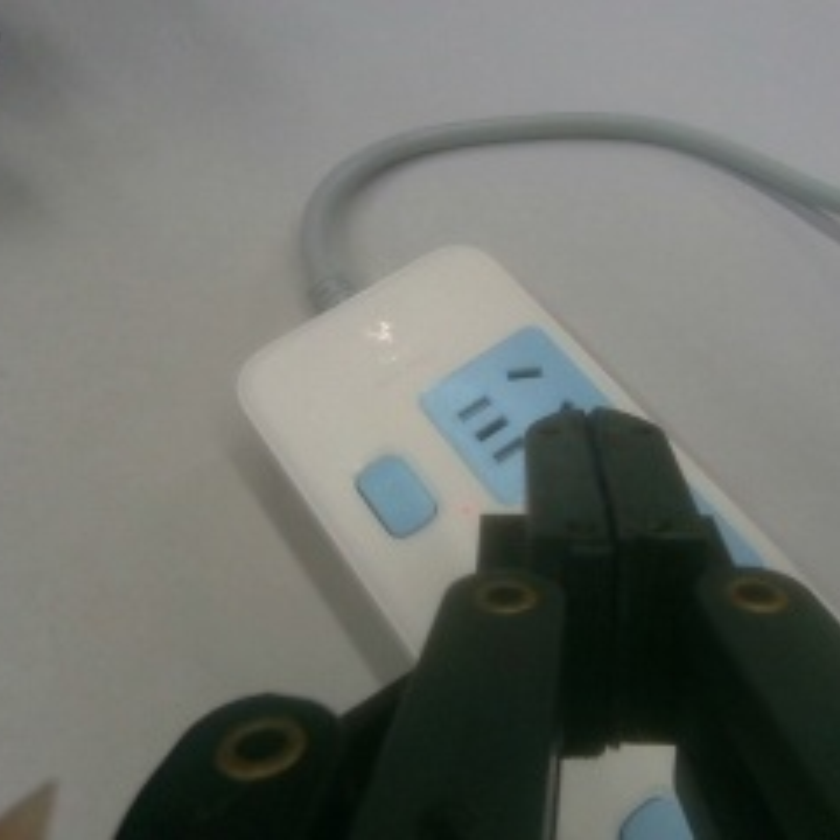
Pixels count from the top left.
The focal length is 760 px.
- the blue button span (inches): 0.7
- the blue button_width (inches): 0.4
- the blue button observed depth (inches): 6.2
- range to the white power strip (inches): 6.3
